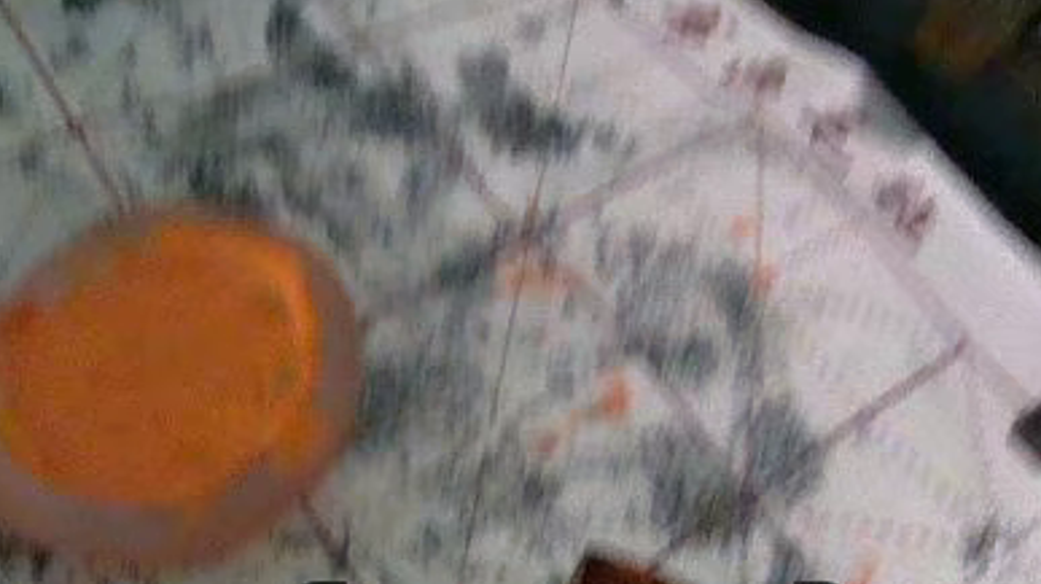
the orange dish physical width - 9.9 centimeters
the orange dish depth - 25.7 centimeters
